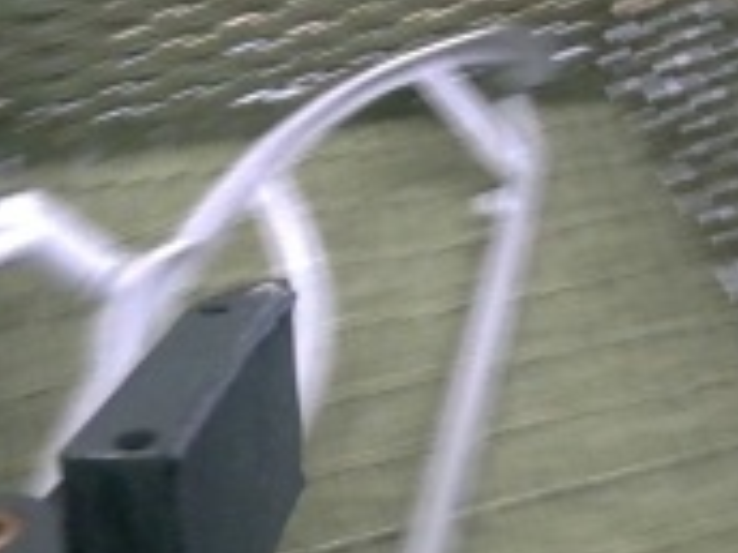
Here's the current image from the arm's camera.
| more distant: point column 662, row 542 or point column 366, row 66 | Point column 366, row 66. |
| point column 559, row 242 depth value | 33.6 cm. |
| d(point column 504, row 477, point column 452, row 439) | 1.9 cm. |
| point column 504, row 477 depth value | 27.5 cm. |
